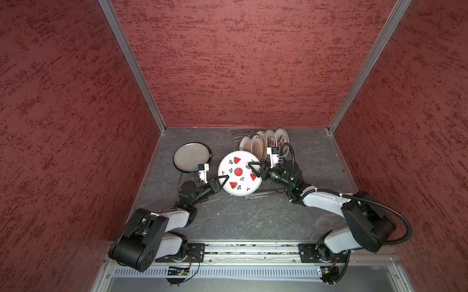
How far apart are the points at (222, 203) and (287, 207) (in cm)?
32.9
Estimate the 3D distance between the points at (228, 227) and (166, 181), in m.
0.424
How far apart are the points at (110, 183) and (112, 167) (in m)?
0.066
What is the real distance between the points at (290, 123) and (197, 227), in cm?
89.4
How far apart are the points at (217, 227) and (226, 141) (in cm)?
53.9
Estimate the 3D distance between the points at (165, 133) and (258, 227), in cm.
86.9
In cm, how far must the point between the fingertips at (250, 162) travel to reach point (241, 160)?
4.6
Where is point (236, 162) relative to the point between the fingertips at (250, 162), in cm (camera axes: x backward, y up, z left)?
-1.5, -0.2, 6.4
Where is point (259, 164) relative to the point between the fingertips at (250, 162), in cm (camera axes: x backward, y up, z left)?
7.1, -0.1, -3.5
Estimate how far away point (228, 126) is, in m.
1.288
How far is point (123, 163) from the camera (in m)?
0.861
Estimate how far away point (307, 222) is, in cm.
84.3
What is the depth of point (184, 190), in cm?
66.0
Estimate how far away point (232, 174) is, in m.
0.818
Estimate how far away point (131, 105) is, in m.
0.928
